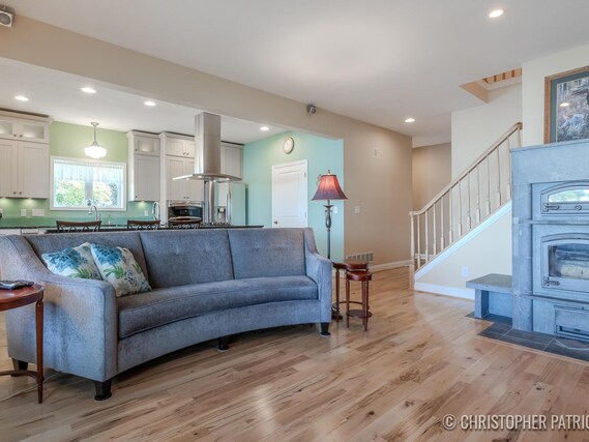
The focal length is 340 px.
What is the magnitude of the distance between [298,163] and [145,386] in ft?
16.3

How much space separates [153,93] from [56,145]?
3.37 metres

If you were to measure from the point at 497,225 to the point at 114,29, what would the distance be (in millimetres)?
4536

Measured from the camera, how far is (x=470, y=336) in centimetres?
295

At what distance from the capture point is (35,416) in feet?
5.61

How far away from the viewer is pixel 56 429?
1607 millimetres

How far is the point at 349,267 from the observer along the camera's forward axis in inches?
124

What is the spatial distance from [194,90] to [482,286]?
3.80 metres

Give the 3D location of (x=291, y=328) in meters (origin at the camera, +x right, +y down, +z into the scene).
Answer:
(-0.03, 1.00, 3.14)

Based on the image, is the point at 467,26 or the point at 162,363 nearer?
the point at 162,363

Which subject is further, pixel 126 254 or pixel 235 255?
pixel 235 255

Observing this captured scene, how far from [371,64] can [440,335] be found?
2.93 meters

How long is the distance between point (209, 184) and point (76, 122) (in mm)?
3036

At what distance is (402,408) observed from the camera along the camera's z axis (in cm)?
183

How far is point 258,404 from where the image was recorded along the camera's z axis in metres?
1.85

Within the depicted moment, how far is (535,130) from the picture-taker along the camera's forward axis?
3854mm

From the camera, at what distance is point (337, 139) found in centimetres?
578

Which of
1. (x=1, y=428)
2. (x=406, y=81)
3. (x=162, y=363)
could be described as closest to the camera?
(x=1, y=428)

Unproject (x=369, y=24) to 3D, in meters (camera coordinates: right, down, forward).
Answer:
(0.67, -1.77, 3.07)

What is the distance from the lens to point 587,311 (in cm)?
279

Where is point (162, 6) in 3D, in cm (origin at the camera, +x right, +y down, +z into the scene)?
(-109, -176, 275)

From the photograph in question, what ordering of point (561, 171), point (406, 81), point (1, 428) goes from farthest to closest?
1. point (406, 81)
2. point (561, 171)
3. point (1, 428)

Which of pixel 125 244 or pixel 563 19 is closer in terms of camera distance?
pixel 125 244
